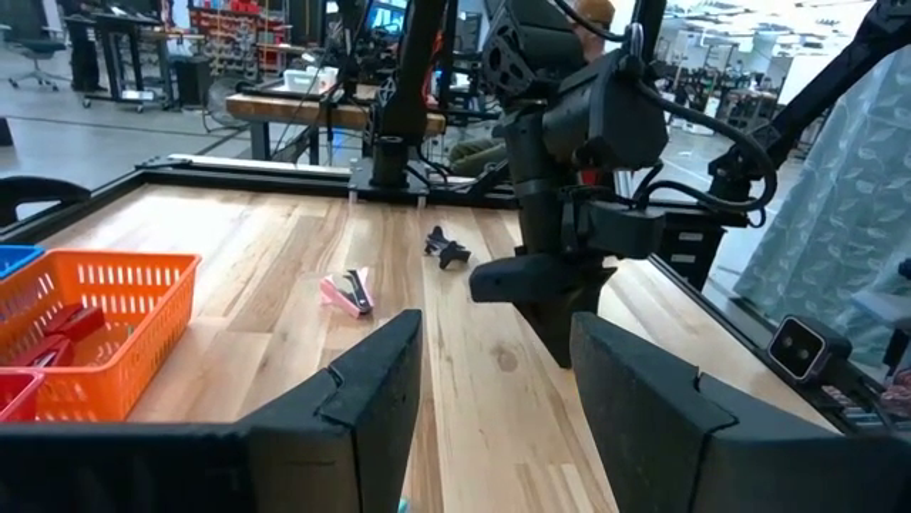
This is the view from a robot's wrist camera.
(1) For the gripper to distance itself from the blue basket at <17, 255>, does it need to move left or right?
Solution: right
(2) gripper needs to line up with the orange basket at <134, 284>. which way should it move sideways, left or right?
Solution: left
